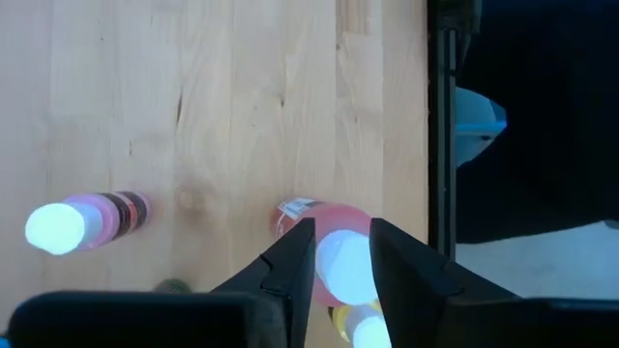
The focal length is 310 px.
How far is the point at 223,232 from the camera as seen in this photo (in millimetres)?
271

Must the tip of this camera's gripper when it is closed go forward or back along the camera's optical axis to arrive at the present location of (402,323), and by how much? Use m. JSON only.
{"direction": "back", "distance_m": 0.033}

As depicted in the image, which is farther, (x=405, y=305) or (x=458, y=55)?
(x=458, y=55)

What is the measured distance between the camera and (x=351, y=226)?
14.2 cm

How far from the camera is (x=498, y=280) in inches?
49.00

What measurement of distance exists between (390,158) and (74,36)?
290mm

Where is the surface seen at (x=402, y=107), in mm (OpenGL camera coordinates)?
(89, 68, -306)

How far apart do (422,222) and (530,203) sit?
236 mm

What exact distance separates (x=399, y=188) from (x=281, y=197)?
4.51 inches

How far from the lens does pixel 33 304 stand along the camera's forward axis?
0.116ft

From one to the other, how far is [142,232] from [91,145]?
0.269 feet

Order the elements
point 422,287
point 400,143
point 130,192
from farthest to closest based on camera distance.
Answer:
1. point 400,143
2. point 130,192
3. point 422,287

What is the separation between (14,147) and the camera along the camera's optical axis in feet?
0.794

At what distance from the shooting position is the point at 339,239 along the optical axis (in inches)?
4.96

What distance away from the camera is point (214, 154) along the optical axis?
0.888ft

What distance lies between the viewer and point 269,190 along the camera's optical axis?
27.9cm

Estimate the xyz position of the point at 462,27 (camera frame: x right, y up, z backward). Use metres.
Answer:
(0.141, 0.140, -0.291)

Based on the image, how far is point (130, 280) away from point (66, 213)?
118 mm

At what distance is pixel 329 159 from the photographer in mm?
291

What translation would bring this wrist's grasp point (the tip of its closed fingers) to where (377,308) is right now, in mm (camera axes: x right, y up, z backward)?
(33, -68, -96)

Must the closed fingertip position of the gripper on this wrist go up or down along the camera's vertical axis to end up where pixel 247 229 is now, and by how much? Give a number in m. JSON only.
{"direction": "down", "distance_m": 0.027}

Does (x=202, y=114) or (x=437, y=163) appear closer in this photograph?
(x=202, y=114)

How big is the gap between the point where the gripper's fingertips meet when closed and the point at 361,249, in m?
0.021

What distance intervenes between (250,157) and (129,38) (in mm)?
141

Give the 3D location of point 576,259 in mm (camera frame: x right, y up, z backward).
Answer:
(1125, -351, -1316)

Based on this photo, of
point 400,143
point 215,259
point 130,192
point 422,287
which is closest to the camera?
point 422,287

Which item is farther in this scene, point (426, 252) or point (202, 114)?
point (202, 114)
